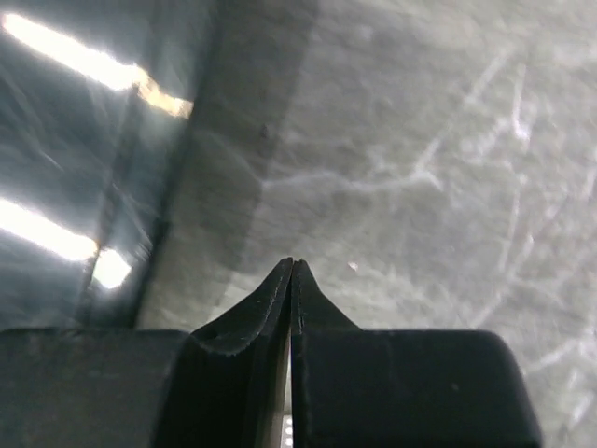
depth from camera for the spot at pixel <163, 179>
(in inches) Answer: ~9.4 inches
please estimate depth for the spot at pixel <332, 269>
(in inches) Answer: ~9.9 inches
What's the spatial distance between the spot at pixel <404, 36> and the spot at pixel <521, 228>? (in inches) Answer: ~5.9 inches
